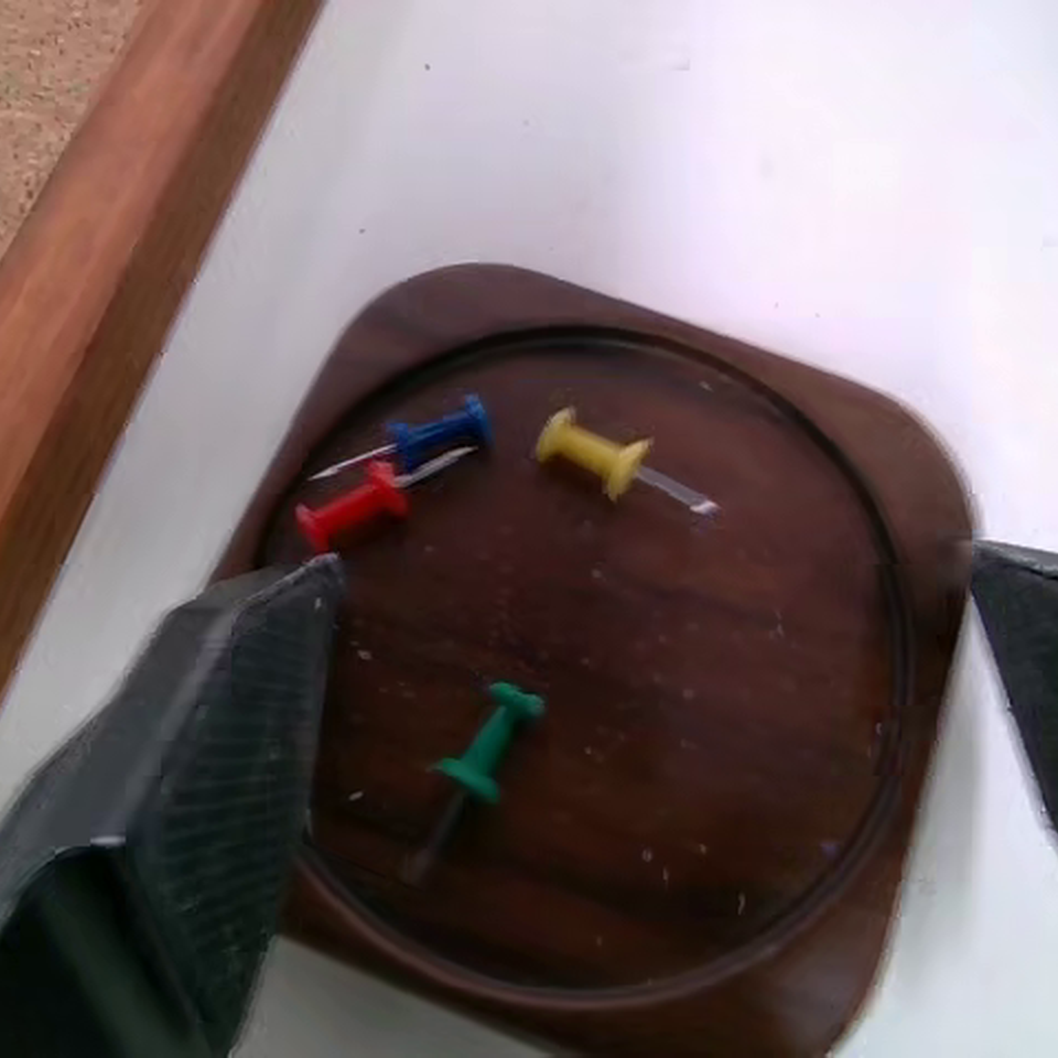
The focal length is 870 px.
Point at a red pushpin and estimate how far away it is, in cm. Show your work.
Pixel: (380, 497)
Opposite edges: (300, 527), (462, 457)
Apparent size = √((462 - 300)² + (527 - 457)²) = 176 px
Physical size ≈ 2.4 cm
Distance = focal length × physical size / apparent size = 870 × 2.4 / 176 = 11.9 cm
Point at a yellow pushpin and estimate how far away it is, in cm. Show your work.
Pixel: (616, 461)
Opposite edges: (543, 434), (715, 503)
Apparent size = √((715 - 543)² + (503 - 434)²) = 185 px
Physical size ≈ 2.6 cm
Distance = focal length × physical size / apparent size = 870 × 2.6 / 185 = 12.2 cm
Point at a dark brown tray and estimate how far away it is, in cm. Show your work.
Pixel: (677, 880)
Opposite edges: (230, 552), (917, 786)
Apparent size = √((917 - 230)² + (786 - 552)²) = 726 px
Physical size ≈ 9.5 cm
Distance = focal length × physical size / apparent size = 870 × 9.5 / 726 = 11.4 cm
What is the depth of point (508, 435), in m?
0.122
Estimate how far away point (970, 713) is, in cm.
11.3
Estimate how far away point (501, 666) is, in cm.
11.1
